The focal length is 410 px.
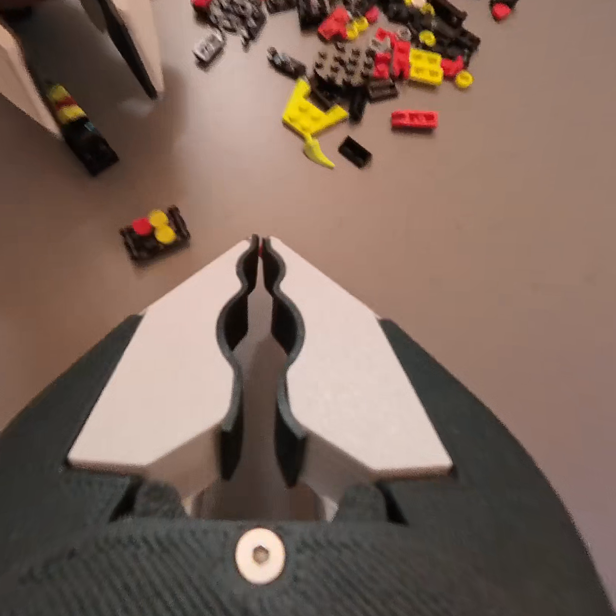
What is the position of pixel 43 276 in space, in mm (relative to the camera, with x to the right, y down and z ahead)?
(-124, -15, 175)

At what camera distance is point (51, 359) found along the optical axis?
16.9cm

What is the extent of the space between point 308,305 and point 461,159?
0.152m

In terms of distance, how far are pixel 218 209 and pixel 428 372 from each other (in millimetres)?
139

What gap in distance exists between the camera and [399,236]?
197 millimetres

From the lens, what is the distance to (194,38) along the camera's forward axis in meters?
0.206

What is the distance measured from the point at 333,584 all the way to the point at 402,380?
0.040 metres

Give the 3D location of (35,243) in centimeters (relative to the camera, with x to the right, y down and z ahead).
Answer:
(-13.0, -3.1, 17.7)

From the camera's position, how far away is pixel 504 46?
0.732ft

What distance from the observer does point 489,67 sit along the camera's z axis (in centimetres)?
22.0

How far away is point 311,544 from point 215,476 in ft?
0.096

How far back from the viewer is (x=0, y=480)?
0.193 feet

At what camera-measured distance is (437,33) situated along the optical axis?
0.217m

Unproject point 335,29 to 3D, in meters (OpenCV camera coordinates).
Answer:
(0.014, -0.150, 0.208)

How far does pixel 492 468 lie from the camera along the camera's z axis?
0.070m

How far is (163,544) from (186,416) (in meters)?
0.022

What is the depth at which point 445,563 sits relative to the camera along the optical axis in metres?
0.054
